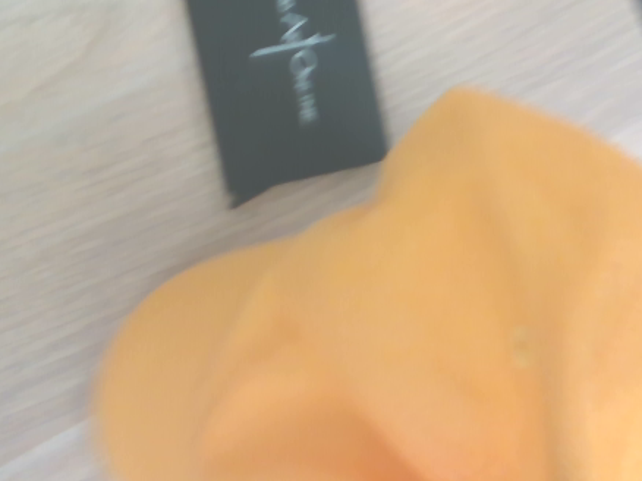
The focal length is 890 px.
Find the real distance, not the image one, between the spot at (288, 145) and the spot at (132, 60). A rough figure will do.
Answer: 6 cm
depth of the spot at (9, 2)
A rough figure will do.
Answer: 33 cm
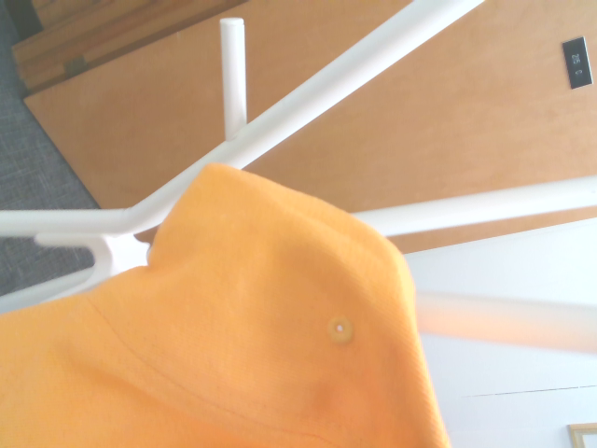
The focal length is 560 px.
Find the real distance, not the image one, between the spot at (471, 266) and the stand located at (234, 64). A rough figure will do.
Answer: 173 cm
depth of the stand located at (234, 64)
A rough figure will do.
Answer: 30 cm
